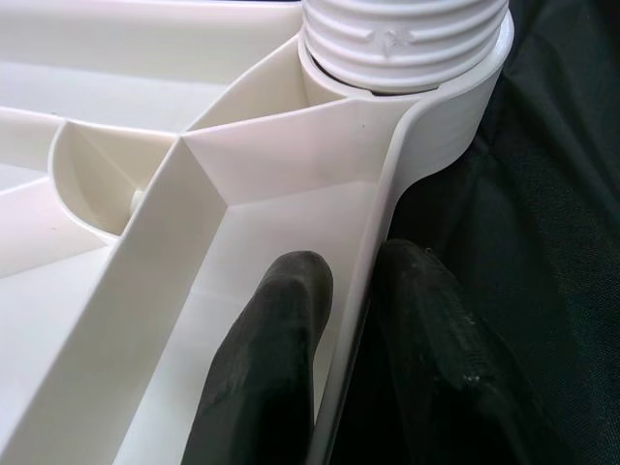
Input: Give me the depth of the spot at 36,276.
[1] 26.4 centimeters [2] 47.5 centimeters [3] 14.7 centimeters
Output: [3]
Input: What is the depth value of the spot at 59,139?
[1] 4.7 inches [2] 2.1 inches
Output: [1]
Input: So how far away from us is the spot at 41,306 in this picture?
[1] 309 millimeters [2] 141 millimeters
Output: [2]
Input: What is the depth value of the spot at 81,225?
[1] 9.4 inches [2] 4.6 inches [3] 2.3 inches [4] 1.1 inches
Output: [2]
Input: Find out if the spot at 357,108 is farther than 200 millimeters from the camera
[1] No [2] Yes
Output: [1]
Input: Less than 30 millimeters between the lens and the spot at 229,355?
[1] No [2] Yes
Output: [1]
